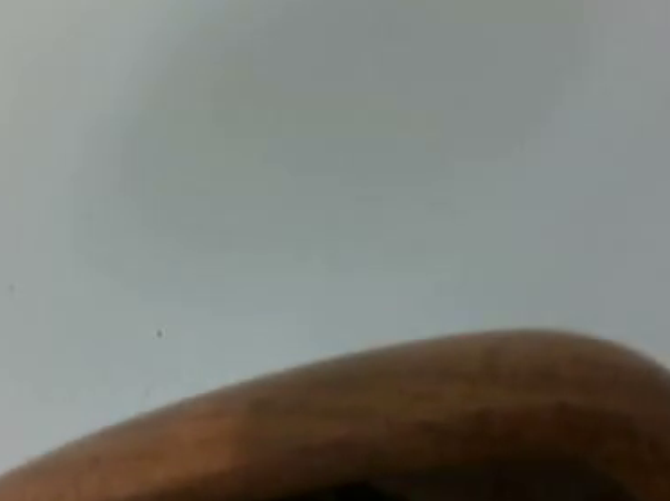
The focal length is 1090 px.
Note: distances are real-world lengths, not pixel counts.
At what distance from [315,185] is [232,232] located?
0.025 metres

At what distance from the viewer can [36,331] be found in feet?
0.930

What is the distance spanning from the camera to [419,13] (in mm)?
288

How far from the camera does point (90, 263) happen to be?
0.932 ft

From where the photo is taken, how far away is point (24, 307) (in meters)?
0.283

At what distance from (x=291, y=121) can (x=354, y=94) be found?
0.018 metres

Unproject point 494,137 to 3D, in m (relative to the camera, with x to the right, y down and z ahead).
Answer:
(0.041, -0.029, 0.291)

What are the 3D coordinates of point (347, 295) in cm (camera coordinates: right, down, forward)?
(0.3, 1.2, 29.0)

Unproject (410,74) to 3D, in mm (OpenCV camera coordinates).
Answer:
(19, -45, 289)

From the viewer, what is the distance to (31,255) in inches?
11.13

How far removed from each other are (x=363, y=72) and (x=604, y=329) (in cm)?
9.3

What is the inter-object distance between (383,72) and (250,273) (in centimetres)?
6.2

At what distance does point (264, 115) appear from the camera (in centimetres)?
28.6

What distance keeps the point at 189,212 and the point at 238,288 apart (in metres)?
0.023

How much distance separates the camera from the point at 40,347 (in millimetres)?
284

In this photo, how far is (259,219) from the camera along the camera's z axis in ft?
0.942

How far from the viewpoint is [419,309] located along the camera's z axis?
29.2 centimetres

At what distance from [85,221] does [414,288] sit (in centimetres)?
8.8
